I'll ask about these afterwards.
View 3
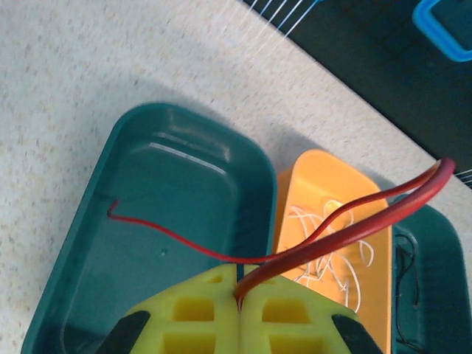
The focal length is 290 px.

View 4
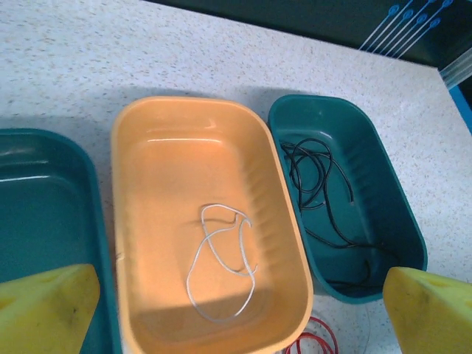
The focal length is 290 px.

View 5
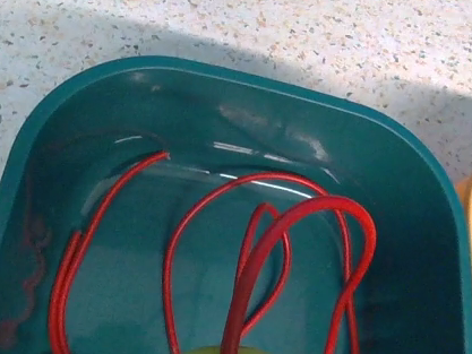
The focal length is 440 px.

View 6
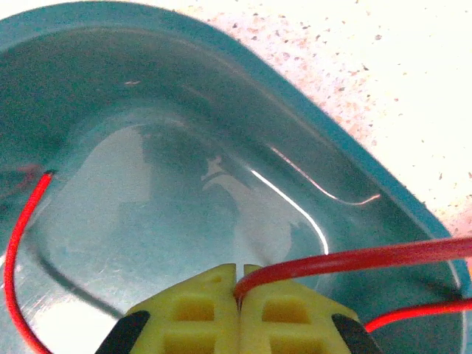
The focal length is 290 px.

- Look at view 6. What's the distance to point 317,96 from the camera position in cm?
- 13.9cm
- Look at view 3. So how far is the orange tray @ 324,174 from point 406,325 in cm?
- 25.9cm
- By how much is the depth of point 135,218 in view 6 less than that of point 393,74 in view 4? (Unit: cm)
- 46.4cm
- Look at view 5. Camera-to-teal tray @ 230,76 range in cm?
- 16.4cm
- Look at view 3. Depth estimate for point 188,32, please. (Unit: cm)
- 38.4cm
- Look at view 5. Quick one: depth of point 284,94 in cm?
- 16.7cm
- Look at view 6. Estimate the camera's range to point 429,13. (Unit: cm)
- 14.7cm
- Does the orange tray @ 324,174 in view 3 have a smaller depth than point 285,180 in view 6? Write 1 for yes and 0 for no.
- 0
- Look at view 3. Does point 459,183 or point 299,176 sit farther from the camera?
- point 459,183
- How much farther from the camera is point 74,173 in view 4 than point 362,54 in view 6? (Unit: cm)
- 12.7cm
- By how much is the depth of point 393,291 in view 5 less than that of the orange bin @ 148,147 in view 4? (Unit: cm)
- 13.3cm
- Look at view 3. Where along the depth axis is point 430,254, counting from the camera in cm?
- 45.9cm
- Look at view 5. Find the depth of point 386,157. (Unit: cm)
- 18.3cm
